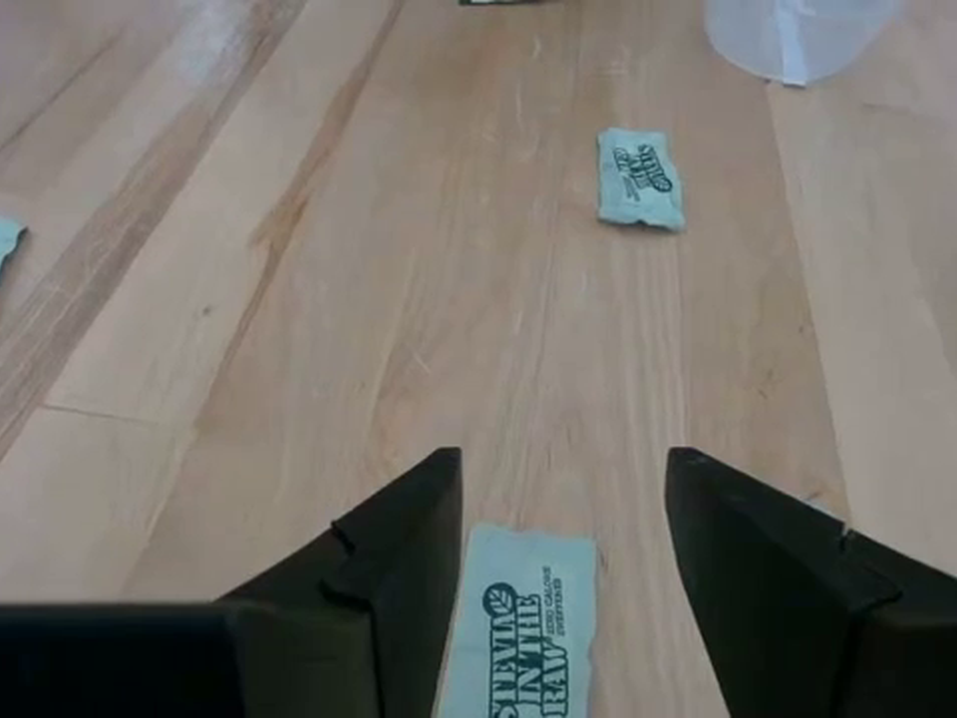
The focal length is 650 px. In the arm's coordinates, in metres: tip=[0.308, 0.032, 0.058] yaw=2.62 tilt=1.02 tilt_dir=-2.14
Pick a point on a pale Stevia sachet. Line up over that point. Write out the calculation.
Pale Stevia sachet: at (523, 639)
Spot straight below the gripper: (517, 611)
Gap right in the image: about 0.001 m
Gap up in the image: about -0.006 m
Image right, in the arm's axes = (cos(yaw), sin(yaw)) = (cos(2.62), sin(2.62)) = (-0.867, 0.498)
Image up, in the arm's axes = (-sin(yaw), cos(yaw)) = (-0.498, -0.867)
Move = gap right * image right + gap up * image up = 0.001 * (-0.867, 0.498) + (-0.006) * (-0.498, -0.867) = (0.002, 0.006) m
Goal = tip + move = (0.308, 0.032) + (0.002, 0.006) = (0.310, 0.038) m
Distance to move = sqrt(0.002^2 + 0.006^2) = 0.006 m
Lined up before moving (within 0.02 m)? 0.006 < 0.02, so yes
